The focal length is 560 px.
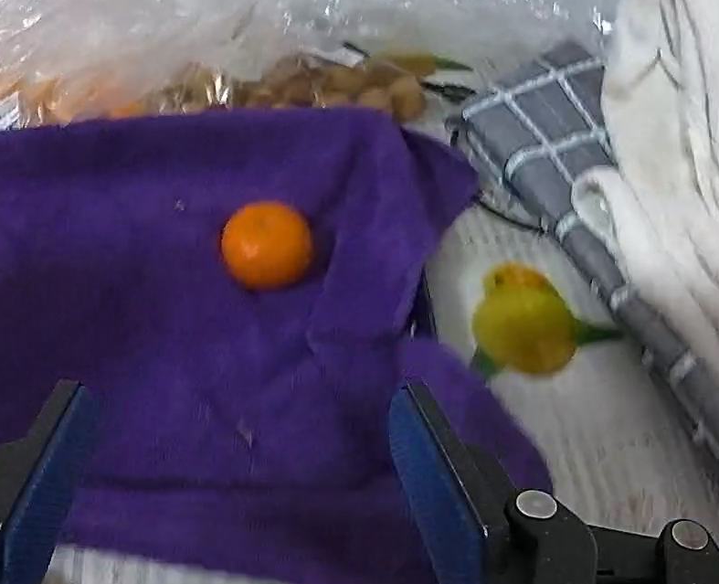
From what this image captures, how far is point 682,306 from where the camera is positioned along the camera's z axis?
0.212 m

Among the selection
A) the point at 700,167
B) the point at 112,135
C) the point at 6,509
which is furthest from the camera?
the point at 112,135

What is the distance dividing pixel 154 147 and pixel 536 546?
27.2cm

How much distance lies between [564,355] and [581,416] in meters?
0.030

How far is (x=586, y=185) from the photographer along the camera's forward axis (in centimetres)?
24.6

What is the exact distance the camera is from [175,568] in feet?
0.570

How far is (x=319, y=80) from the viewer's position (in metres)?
0.310

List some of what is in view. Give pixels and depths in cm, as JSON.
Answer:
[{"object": "rumpled purple terry-cloth towel", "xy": [95, 284], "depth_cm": 24.3}]

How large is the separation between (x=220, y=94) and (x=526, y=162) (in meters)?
0.171

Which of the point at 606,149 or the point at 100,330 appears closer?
the point at 100,330

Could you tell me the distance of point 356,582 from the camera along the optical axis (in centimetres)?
16.6

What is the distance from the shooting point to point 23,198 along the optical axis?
0.905 feet

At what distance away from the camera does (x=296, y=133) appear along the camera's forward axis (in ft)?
0.923

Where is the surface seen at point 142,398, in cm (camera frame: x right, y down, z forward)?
(-8.4, 4.4, 20.8)

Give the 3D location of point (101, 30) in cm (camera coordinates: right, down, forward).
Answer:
(-14.9, -15.7, 28.4)

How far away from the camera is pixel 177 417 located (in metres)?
0.205

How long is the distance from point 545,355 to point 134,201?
0.219 metres

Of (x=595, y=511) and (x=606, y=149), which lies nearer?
(x=595, y=511)
